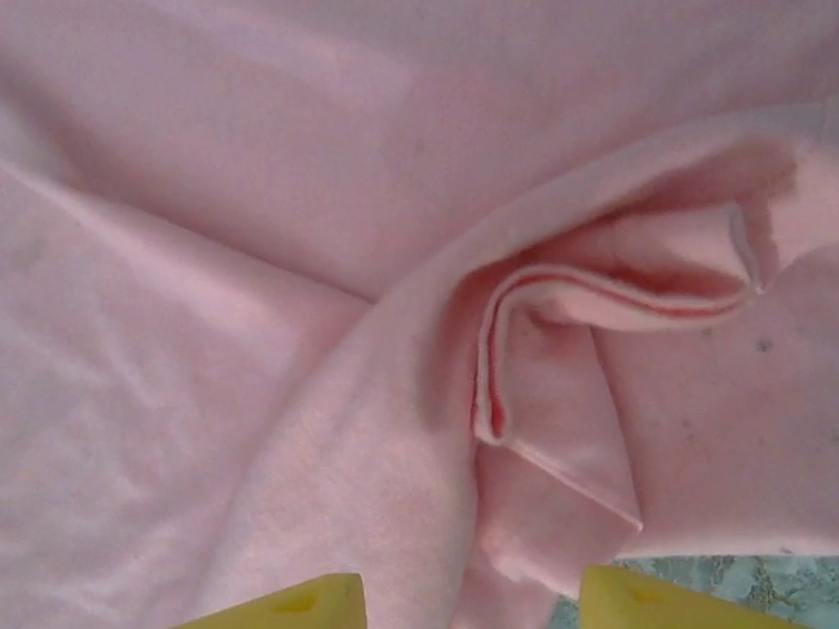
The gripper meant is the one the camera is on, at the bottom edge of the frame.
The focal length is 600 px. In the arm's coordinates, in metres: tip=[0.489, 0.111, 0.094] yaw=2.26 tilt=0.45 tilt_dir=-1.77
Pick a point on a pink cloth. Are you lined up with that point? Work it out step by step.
Pink cloth: at (407, 293)
Where the gripper would land: (548, 478)
Offset right in the picture ≈ -0.035 m
Offset up in the picture ≈ 0.050 m
Picture right, in the arm's axes = (cos(yaw), sin(yaw)) = (cos(2.26), sin(2.26)) = (-0.636, 0.772)
Picture up, in the arm's axes = (-sin(yaw), cos(yaw)) = (-0.772, -0.636)
Move = offset right · picture right + offset up · picture up = -0.035 · (-0.636, 0.772) + 0.050 · (-0.772, -0.636) = (-0.016, -0.059) m
Target = tip + move = (0.489, 0.111) + (-0.016, -0.059) = (0.473, 0.052) m
Distance to move = √((-0.016)² + (-0.059)²) = 0.061 m
Lined up (within 0.02 m)? 0.061 ≥ 0.02, so no
